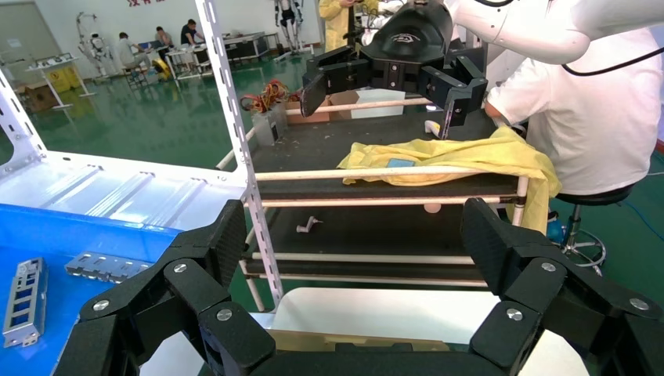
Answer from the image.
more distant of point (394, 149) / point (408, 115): Point (408, 115).
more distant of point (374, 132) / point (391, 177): Point (374, 132).
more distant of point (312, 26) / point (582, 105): Point (312, 26).
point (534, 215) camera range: 1.06 meters.
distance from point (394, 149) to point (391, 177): 0.16 meters.
